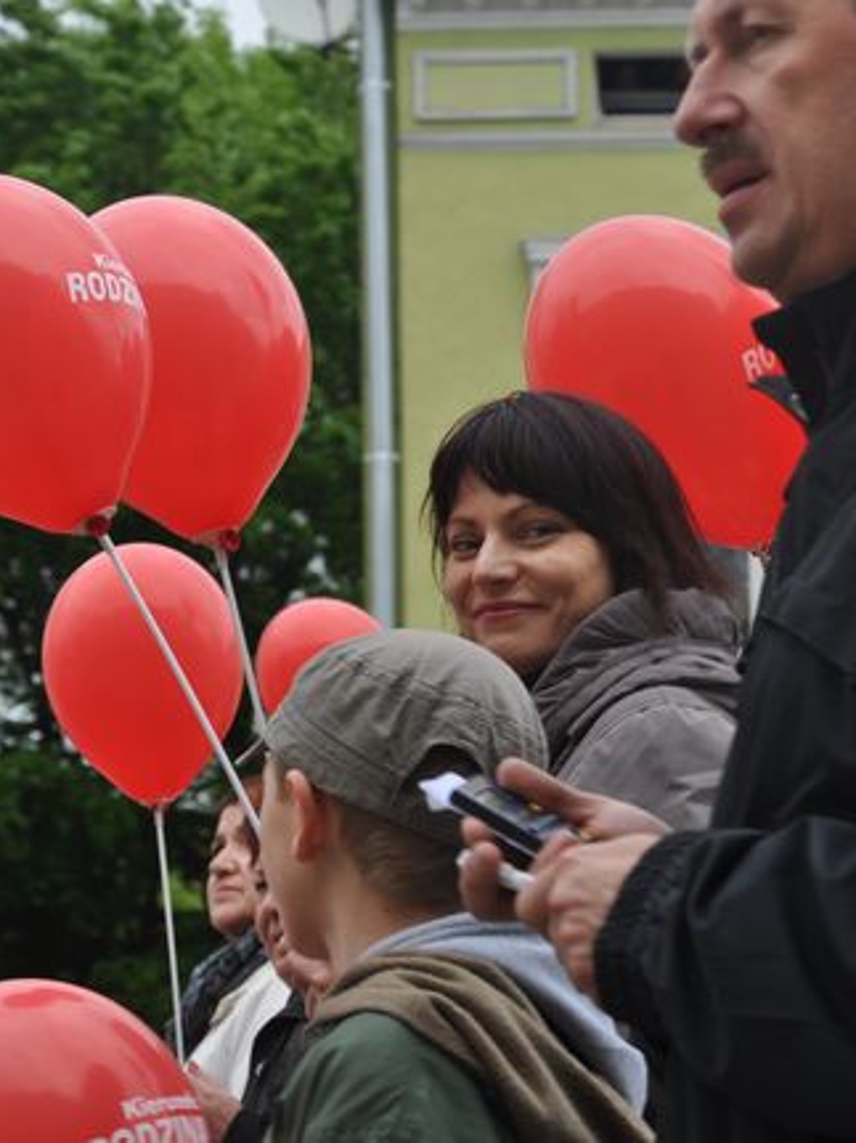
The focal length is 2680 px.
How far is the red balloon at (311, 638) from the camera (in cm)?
655.1
